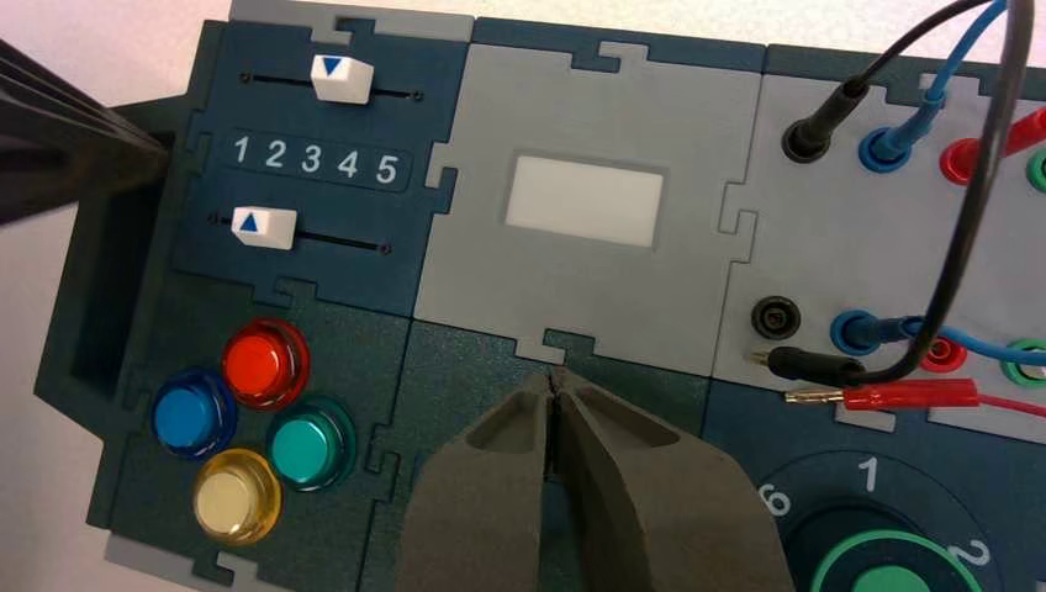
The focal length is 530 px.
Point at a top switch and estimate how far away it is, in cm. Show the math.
Pixel: (343, 77)
Edge pixels: (312, 76), (370, 82)
Size in pixels = √((370 - 312)² + (82 - 76)²) = 58 px
True size ≈ 1.9 cm
Distance = focal length × true size / size in pixels = 530 × 1.9 / 58 = 17.4 cm
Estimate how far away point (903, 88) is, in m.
0.16
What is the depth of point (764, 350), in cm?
16.0
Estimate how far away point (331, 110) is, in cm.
19.1
